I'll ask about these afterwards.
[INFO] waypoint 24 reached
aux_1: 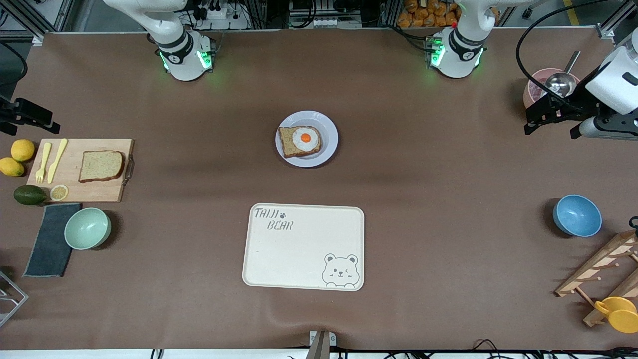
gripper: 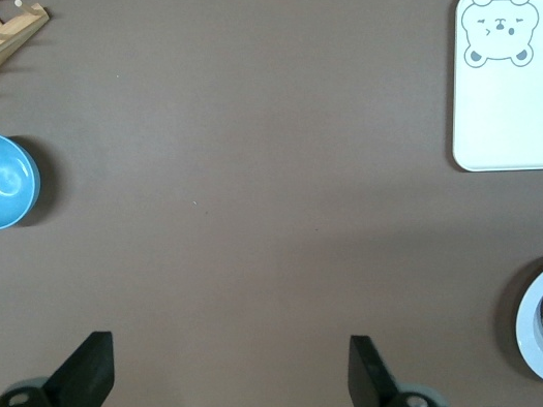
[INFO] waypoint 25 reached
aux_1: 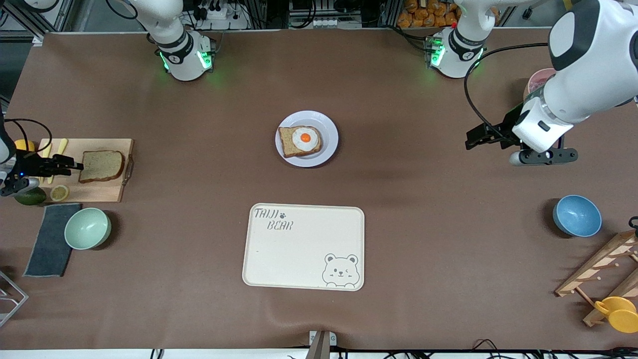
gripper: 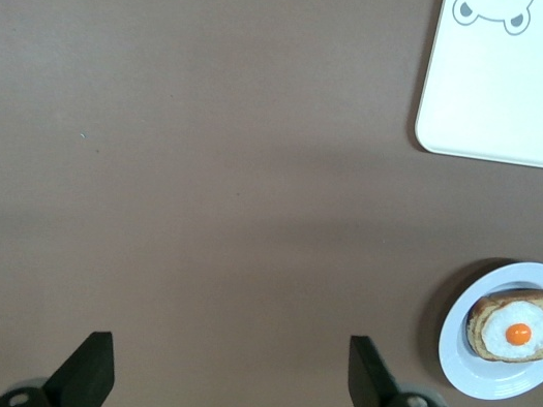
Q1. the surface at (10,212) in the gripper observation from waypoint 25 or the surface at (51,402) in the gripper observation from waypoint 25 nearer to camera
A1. The surface at (51,402) in the gripper observation from waypoint 25.

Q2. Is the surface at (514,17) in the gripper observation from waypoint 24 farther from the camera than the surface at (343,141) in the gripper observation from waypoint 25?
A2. Yes.

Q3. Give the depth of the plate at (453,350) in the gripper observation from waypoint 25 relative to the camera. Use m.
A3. 0.575 metres.

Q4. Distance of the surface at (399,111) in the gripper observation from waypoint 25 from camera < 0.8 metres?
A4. Yes.

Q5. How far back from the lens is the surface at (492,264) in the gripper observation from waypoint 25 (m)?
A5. 0.584 metres.

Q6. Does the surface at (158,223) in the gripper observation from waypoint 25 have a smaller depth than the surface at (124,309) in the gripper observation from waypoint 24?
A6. Yes.

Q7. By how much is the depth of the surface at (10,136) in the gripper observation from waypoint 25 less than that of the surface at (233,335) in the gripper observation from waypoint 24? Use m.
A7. 0.197 metres.

